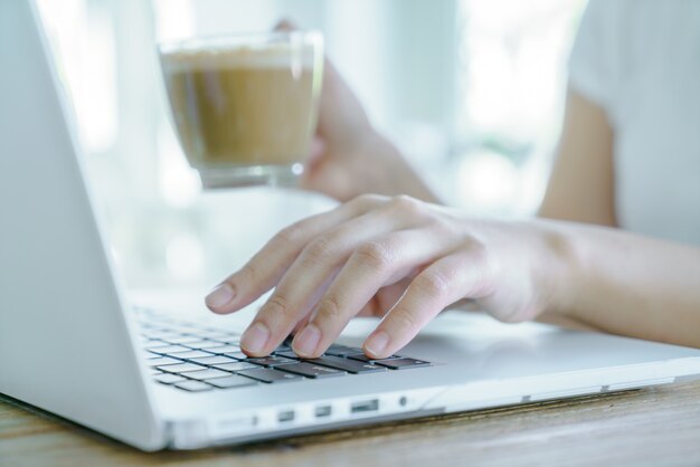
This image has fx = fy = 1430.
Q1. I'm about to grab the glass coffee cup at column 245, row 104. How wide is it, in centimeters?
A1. Approximately 8.6 centimeters

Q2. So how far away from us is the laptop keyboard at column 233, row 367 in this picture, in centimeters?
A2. Approximately 55.3 centimeters

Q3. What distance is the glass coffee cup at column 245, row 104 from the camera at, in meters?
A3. Approximately 0.812 meters

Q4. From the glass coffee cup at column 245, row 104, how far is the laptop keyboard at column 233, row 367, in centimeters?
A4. Approximately 28.8 centimeters

